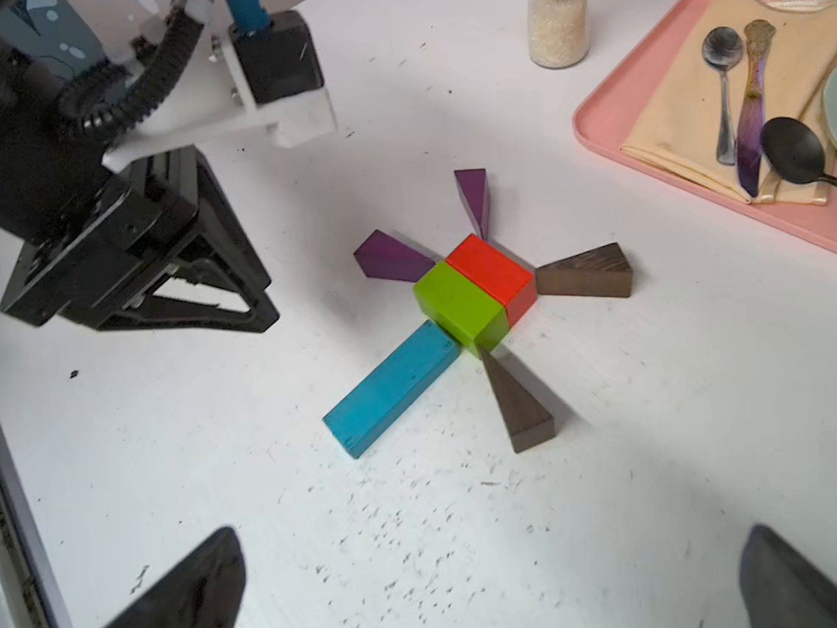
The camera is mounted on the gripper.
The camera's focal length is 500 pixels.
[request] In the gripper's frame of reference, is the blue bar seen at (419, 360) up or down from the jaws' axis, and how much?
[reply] down 10.8 cm
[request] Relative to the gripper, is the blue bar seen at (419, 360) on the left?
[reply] yes
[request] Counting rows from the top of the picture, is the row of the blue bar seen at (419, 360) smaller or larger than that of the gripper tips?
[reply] smaller
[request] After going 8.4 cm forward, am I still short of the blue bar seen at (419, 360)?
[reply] yes
